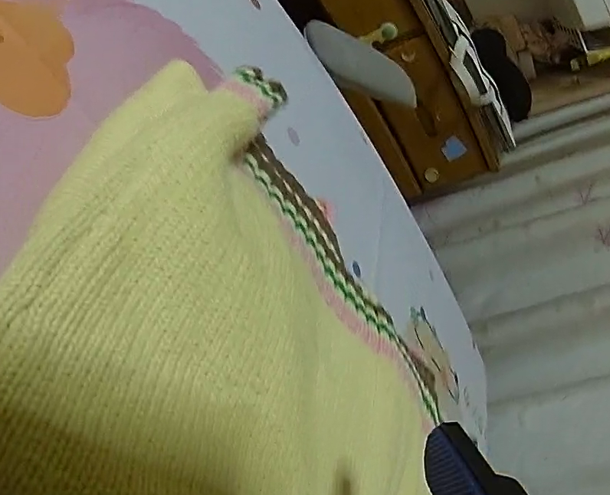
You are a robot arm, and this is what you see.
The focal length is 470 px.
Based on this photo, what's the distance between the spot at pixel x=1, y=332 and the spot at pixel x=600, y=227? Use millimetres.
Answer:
936 millimetres
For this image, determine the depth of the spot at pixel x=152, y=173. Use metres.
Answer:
0.10 metres
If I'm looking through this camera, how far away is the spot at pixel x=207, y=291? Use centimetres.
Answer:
10 centimetres
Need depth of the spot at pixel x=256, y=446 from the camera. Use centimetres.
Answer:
10 centimetres
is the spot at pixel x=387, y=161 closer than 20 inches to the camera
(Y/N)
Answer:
N
